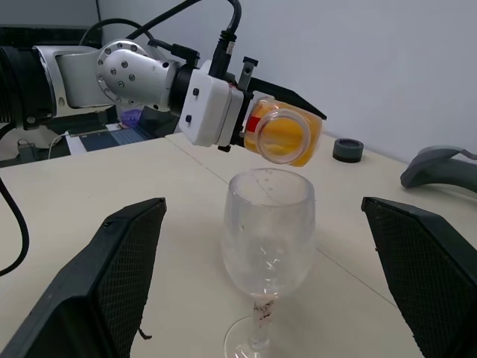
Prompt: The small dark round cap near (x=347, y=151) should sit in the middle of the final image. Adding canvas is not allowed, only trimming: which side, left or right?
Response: left

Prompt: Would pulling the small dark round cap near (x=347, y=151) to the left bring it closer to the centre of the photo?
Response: yes

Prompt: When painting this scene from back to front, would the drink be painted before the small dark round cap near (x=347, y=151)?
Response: no

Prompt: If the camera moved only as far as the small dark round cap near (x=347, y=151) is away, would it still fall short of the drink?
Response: no

